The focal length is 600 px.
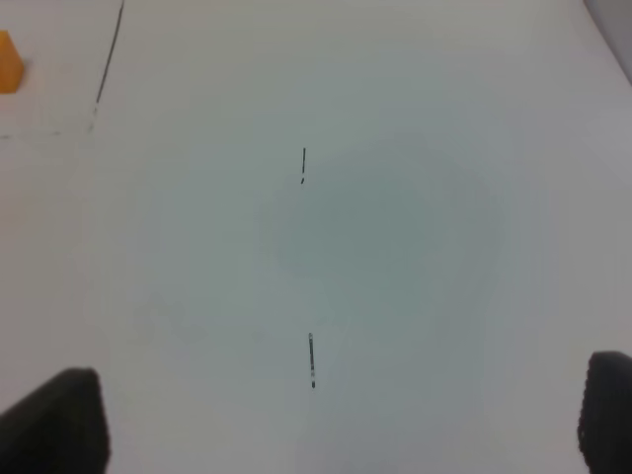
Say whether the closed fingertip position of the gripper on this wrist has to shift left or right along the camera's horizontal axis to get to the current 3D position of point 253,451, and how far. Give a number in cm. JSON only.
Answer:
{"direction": "left", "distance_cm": 4.1}

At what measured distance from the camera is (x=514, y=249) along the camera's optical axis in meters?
0.45

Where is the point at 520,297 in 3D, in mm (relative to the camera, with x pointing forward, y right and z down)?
(424, 142, 42)

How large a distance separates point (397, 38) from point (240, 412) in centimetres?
42.3

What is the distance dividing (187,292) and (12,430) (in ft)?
1.10

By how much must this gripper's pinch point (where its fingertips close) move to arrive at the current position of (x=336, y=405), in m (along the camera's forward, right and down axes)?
(0.253, 0.009, 0.074)

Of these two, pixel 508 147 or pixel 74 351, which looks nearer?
pixel 74 351

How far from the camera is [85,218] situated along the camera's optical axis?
1.530ft

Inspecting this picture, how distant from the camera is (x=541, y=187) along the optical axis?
0.49 metres

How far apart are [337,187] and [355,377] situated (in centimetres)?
16.8

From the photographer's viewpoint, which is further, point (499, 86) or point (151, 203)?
point (499, 86)

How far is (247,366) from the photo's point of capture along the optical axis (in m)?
0.39

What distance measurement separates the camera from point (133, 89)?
567mm

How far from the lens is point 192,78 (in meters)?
0.58

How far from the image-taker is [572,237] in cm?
45.8

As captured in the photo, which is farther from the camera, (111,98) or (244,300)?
(111,98)

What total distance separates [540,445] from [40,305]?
1.102ft

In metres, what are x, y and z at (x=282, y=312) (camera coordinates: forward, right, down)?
(0.415, -0.024, 0.052)

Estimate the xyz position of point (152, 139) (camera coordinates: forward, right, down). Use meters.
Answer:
(0.524, -0.144, -0.085)

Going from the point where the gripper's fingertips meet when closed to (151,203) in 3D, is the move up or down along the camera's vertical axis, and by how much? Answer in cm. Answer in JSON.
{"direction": "up", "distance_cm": 5.7}

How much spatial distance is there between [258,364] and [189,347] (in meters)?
0.05

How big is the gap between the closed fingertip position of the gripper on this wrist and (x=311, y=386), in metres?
0.27

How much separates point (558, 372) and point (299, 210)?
21.7 cm

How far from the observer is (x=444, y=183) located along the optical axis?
0.49 m

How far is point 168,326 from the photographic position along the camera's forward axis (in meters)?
0.41

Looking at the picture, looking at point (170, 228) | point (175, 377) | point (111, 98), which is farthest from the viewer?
point (111, 98)

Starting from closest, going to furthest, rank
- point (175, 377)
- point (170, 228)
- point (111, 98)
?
point (175, 377) < point (170, 228) < point (111, 98)
